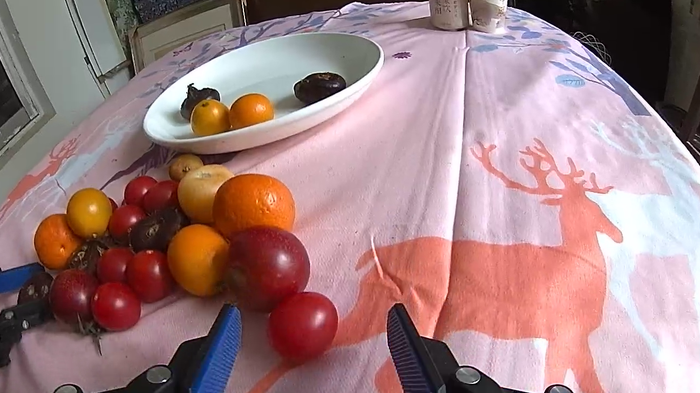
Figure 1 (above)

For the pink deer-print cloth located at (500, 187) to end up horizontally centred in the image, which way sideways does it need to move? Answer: Left.
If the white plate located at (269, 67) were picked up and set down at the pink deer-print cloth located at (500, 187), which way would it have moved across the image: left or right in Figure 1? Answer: Right.
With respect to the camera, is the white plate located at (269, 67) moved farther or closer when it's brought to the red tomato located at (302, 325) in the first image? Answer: Closer.
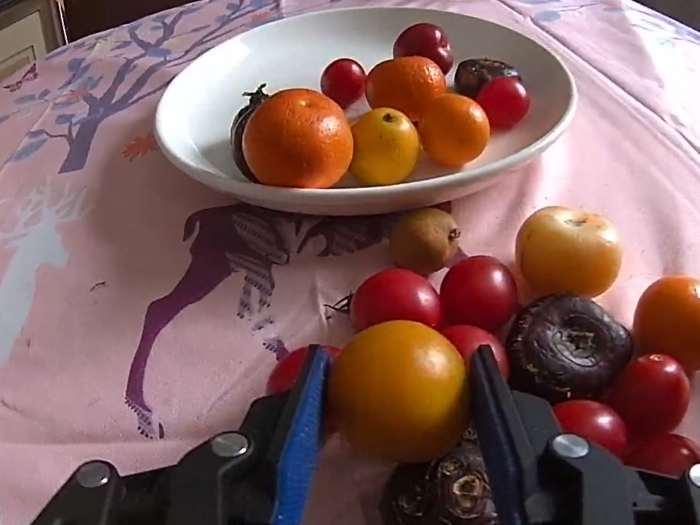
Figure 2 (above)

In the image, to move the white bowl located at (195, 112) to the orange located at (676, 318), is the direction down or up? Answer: Down.
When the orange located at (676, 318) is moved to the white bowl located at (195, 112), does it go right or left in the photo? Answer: Left.
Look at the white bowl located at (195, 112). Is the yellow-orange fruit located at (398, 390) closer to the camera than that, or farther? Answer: Closer.
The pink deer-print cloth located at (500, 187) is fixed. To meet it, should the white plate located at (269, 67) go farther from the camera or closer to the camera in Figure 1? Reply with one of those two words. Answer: Closer.
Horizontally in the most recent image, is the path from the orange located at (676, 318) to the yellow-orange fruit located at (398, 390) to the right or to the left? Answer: Left.
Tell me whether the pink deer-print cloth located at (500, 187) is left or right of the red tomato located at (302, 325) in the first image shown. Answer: Right.
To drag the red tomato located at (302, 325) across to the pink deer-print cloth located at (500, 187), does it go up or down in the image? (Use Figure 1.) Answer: Up.
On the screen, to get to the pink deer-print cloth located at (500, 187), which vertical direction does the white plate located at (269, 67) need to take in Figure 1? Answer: Down.
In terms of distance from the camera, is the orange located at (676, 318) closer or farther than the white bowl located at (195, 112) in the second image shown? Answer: Closer.
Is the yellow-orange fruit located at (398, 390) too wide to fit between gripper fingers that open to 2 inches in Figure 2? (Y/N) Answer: N.
